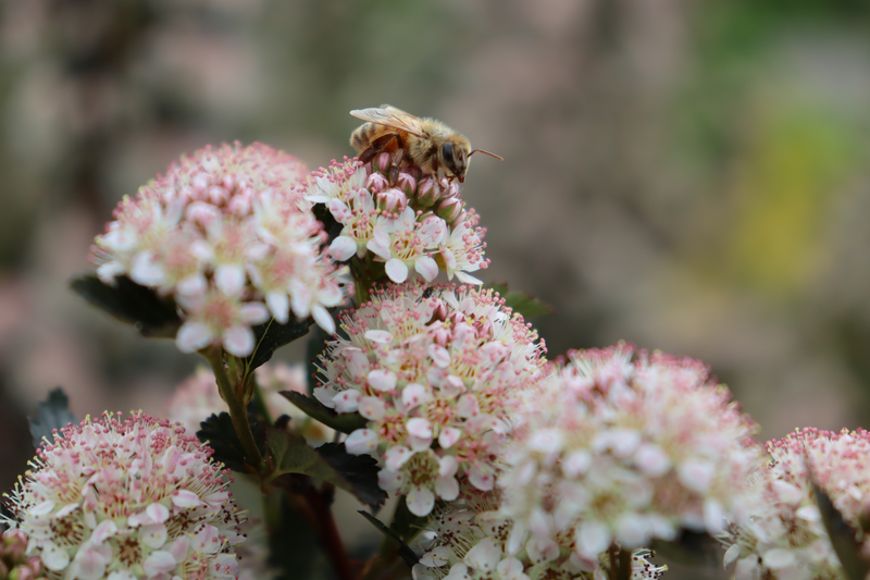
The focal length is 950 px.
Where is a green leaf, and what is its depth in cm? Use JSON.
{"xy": [324, 466], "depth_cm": 11.0}
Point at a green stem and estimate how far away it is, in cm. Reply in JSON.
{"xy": [234, 405], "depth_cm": 11.6}
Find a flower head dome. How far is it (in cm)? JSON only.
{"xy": [625, 453], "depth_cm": 9.5}
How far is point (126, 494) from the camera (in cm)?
10.9
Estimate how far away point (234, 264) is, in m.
0.103
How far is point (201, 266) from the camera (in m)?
0.102
